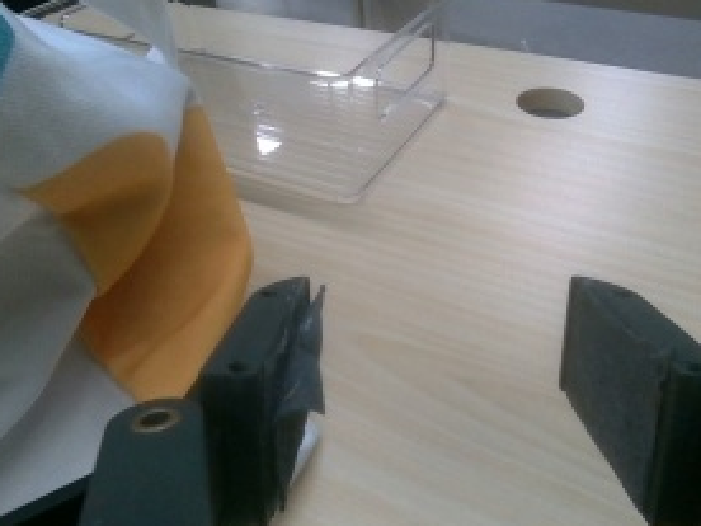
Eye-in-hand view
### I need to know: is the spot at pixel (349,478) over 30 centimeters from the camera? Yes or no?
No.

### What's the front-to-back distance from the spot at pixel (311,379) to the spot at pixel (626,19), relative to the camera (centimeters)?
Approximately 205.4 centimeters.

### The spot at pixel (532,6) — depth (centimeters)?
Approximately 228.8 centimeters.

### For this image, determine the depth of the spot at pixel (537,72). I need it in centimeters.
Approximately 44.4 centimeters.

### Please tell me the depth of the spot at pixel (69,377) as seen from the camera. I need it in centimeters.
Approximately 23.7 centimeters.

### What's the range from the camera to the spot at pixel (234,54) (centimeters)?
Approximately 51.2 centimeters.

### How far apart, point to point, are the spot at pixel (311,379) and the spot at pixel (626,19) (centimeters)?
Approximately 253.2 centimeters.

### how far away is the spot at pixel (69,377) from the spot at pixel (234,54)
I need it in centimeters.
Approximately 36.3 centimeters.

